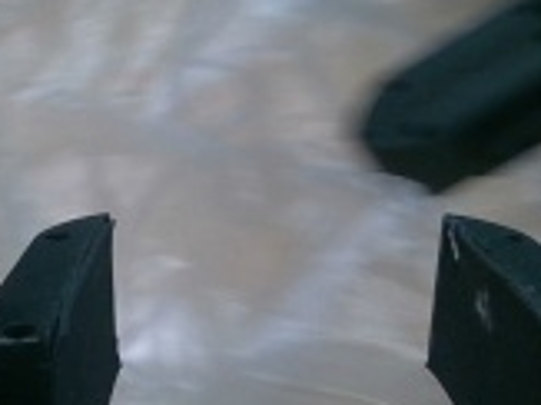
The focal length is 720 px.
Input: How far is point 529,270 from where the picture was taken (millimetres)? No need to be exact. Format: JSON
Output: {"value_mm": 90}
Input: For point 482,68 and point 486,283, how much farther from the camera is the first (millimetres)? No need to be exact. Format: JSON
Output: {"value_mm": 37}
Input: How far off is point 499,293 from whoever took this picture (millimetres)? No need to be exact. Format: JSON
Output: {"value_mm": 89}
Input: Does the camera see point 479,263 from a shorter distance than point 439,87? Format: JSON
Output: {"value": true}
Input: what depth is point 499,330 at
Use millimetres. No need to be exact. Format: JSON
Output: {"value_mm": 89}
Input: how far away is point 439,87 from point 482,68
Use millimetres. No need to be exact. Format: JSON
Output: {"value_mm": 8}
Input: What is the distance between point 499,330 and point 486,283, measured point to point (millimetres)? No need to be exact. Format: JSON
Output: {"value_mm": 7}
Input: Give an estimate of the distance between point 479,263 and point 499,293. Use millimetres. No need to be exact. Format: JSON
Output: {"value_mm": 6}
